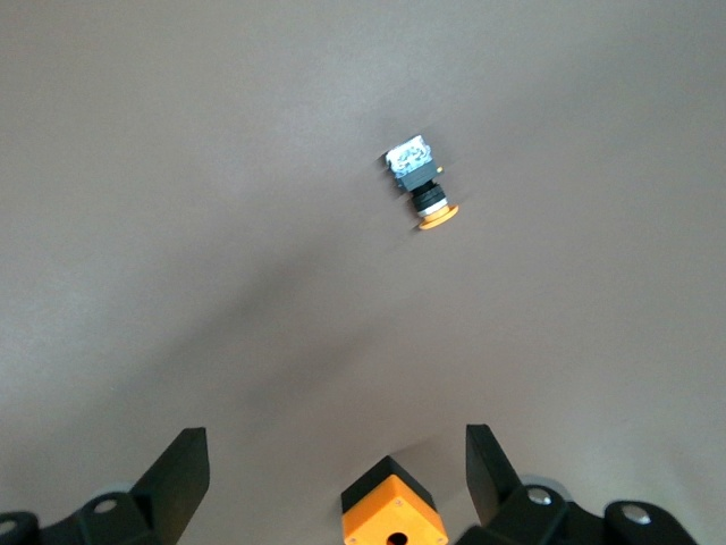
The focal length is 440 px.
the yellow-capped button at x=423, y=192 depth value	15.0 in
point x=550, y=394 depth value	18.6 in
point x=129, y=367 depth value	16.3 in
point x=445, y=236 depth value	16.4 in
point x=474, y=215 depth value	16.3 in
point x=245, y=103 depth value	14.5 in
